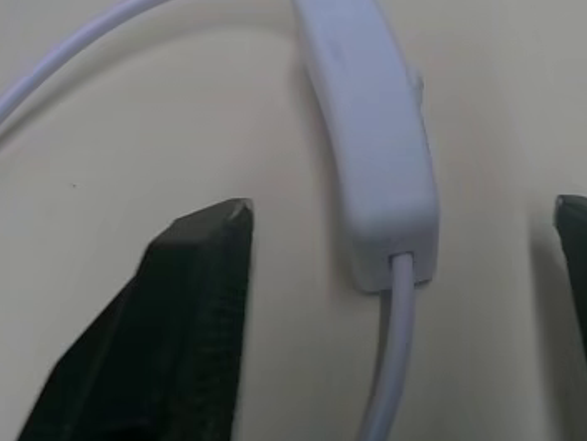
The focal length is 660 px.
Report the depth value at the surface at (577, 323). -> 0.099 m
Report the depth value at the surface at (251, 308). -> 0.113 m
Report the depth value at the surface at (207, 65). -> 0.142 m
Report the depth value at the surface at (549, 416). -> 0.096 m
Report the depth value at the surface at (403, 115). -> 0.099 m
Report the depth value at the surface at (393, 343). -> 0.101 m
